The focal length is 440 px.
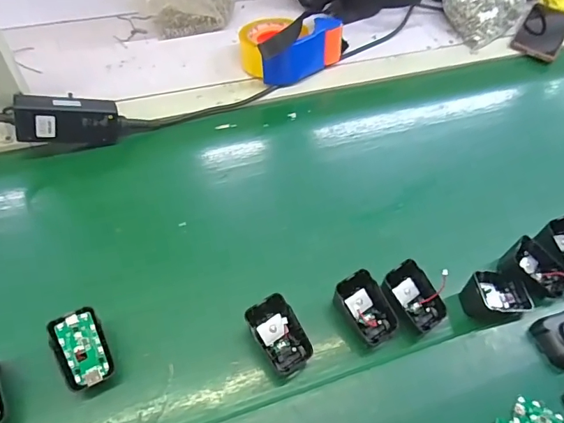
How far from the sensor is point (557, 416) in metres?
0.413

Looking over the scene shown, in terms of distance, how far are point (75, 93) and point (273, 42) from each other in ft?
0.973

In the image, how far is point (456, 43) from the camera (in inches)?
30.76

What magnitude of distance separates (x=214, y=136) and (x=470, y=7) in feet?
1.694

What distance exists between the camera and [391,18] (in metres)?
0.822

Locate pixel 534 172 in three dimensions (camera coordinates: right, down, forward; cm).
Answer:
(61.4, -9.4, 107.1)

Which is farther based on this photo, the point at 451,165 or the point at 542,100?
the point at 542,100

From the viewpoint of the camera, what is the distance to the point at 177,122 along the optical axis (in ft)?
2.042

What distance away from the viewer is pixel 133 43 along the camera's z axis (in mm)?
731

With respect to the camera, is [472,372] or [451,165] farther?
[451,165]

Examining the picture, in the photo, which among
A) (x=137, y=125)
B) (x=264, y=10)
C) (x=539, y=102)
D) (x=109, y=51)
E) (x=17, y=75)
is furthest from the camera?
(x=539, y=102)

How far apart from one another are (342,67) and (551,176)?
2.156 ft

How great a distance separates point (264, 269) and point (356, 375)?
185 mm

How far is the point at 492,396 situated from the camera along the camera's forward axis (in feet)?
1.373

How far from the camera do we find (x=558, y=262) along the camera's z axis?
49.4cm

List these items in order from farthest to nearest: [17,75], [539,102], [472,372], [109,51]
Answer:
[539,102], [109,51], [17,75], [472,372]

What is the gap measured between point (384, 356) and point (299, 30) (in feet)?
1.546

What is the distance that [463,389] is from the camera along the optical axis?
0.419m

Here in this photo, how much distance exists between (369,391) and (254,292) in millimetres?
190

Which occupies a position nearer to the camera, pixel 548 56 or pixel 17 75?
pixel 17 75

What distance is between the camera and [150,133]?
2.000 feet

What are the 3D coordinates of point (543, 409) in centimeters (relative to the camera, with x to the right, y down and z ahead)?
(24.7, 18.7, 41.6)

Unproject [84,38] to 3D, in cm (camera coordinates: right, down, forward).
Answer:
(-32.8, -28.7, 73.1)
